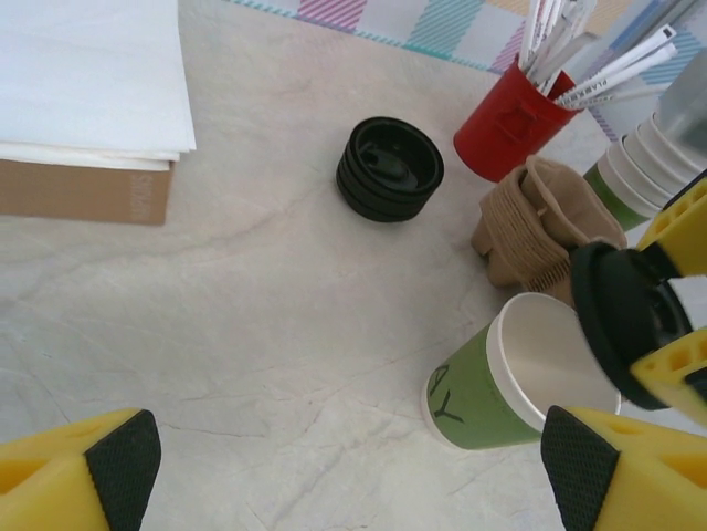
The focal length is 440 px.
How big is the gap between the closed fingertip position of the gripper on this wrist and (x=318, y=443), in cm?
20.4

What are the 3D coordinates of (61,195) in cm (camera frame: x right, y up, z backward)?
(-18.0, 4.5, -27.0)

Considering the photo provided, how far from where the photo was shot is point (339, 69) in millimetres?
524

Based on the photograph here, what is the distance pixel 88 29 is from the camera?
306 mm

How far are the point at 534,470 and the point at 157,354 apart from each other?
0.955 feet

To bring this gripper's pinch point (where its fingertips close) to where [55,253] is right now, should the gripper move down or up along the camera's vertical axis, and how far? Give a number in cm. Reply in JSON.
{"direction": "up", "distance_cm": 4.4}

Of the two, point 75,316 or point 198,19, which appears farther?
point 198,19

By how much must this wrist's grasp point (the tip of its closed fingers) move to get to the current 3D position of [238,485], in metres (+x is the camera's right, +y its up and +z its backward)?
(-0.064, -0.091, -0.156)

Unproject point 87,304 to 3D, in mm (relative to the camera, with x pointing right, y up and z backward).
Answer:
(-161, -23, -268)

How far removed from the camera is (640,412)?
41.9cm

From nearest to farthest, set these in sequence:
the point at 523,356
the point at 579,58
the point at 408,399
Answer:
1. the point at 523,356
2. the point at 408,399
3. the point at 579,58

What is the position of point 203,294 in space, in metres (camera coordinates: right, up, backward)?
(-0.100, -0.019, -0.302)

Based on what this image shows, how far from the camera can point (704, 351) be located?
16.5 centimetres

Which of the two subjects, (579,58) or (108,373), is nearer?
(108,373)

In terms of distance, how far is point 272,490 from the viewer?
255mm

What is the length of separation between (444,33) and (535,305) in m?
0.543

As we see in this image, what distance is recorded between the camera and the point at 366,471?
0.283 metres

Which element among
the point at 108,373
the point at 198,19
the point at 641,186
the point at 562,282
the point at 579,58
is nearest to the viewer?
the point at 108,373

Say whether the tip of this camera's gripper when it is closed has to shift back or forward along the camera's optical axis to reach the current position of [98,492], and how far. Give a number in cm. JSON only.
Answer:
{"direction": "back", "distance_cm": 2.0}

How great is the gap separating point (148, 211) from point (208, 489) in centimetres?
18.4

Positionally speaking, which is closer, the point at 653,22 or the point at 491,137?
the point at 491,137

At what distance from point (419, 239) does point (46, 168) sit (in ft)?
0.984

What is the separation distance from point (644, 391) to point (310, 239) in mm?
252

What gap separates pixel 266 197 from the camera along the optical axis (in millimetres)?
372

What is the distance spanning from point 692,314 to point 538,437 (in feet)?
1.514

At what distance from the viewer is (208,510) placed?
237 millimetres

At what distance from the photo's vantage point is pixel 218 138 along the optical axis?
1.261 ft
